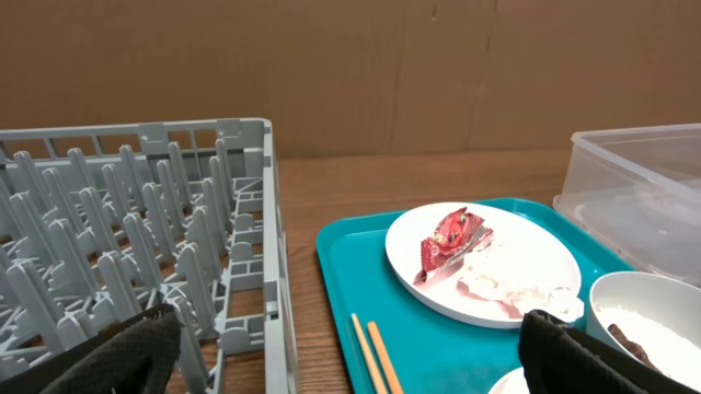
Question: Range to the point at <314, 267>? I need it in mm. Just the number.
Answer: 370

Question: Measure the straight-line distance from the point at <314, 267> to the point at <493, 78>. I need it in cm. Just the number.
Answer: 44.5

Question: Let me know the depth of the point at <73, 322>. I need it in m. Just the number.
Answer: 0.188

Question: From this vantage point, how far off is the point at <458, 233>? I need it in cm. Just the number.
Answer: 39.5

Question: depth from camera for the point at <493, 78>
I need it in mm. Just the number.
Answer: 590

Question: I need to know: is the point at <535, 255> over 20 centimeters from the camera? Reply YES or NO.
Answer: YES.

